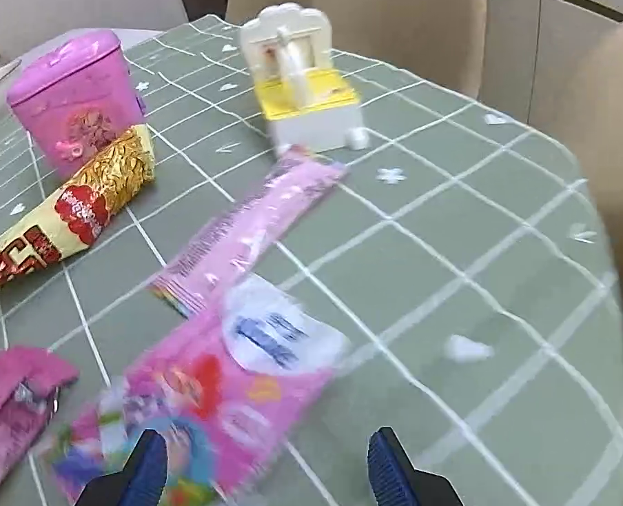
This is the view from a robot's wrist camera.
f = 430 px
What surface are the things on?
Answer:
A table with a grayish-green checked cloth
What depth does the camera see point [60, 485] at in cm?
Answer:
Around 12.9 centimetres.
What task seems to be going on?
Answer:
Probably picking up or tidying items
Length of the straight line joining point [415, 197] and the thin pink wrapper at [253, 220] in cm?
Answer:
Around 8.3 centimetres.
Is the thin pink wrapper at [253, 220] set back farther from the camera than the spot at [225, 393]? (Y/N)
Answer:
Y.
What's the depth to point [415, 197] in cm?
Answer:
Around 21.4 centimetres.
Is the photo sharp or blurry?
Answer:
Somewhat blurry
